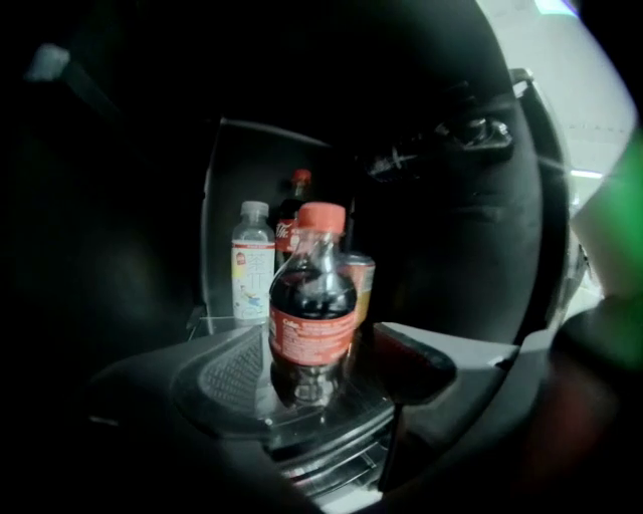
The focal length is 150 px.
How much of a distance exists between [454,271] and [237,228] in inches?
11.37

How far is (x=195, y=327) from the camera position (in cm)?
17.4

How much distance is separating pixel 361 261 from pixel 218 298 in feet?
0.79

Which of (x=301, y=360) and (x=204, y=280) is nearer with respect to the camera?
(x=301, y=360)

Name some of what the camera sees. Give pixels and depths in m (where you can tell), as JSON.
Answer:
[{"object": "white-labelled water bottle", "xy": [251, 264]}, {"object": "glass shelf", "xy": [232, 377]}, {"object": "small cola bottle", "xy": [311, 300], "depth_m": 0.069}, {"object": "darker cola bottle", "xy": [294, 206], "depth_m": 0.223}, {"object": "can", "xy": [359, 285]}]

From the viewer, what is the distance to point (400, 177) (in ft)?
0.62

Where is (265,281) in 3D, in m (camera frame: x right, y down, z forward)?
(-0.081, 0.038, 0.212)

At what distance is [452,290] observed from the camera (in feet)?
0.50

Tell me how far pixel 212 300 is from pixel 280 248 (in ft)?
0.51

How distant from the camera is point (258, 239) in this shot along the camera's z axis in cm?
20.0

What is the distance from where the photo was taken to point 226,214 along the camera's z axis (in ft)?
0.70

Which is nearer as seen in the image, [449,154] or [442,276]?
[449,154]

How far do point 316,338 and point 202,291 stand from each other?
0.24 m

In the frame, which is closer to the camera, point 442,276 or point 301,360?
point 301,360

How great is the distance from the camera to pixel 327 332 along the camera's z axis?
2.73 inches

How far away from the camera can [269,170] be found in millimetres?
224

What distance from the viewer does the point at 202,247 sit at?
8.11 inches

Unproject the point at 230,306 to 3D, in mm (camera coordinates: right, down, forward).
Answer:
(-158, 89, 234)
